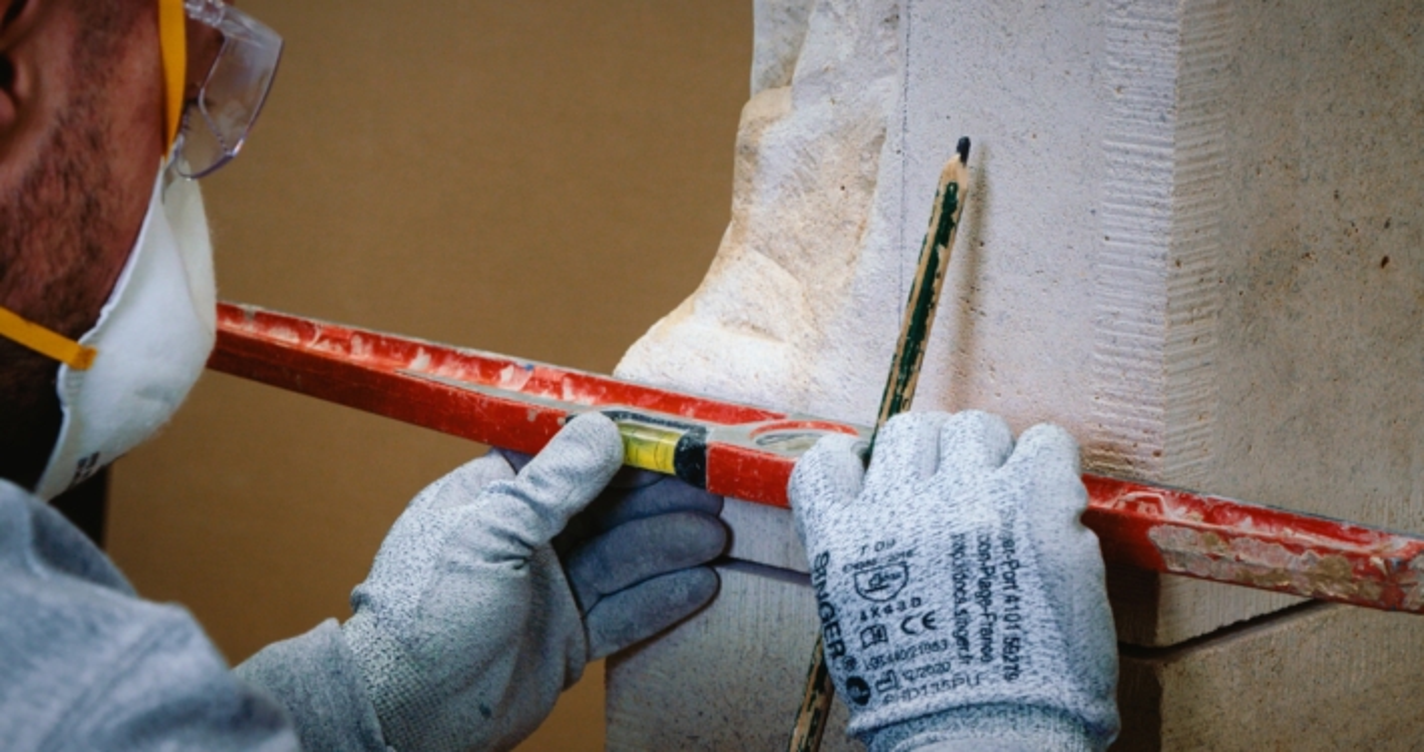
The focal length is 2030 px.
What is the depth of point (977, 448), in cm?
73.1
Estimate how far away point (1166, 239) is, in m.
0.746
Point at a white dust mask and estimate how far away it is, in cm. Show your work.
Location: (139, 339)
Endpoints: (55, 496), (195, 183)
Span in the image = sqrt((195 - 55)**2 + (496 - 183)**2) = 343 px
Physical span ~ 13.0 cm
Distance = focal length * physical span / span in the image = 2030 * 13.0 / 343 = 76.9 cm
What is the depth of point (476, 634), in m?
0.826
